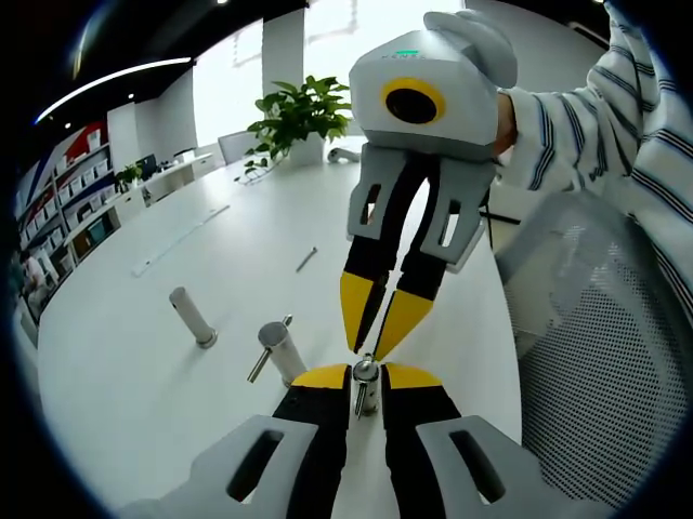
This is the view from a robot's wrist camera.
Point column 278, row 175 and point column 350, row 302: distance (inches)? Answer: I'd say 27.6 inches.
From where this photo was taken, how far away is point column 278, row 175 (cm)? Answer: The depth is 69.3 centimetres.
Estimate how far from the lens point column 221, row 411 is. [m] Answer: Close to 0.131 metres.
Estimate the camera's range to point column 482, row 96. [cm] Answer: Roughly 6.6 centimetres.
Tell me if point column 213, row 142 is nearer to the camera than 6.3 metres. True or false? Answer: true
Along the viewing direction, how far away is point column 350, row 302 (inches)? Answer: Its depth is about 5.2 inches.
